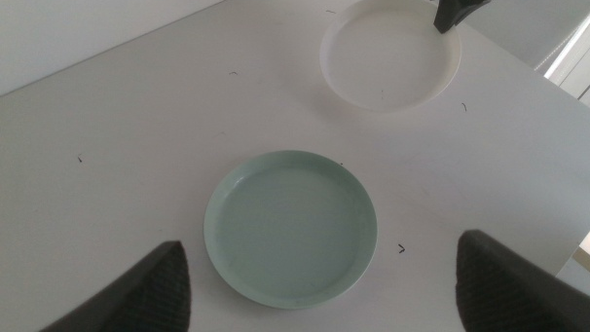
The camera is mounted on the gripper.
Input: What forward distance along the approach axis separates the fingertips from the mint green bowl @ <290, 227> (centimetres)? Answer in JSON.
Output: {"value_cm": 35.3}
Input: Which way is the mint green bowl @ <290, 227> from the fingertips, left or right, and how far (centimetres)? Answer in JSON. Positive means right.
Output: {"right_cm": -2.8}
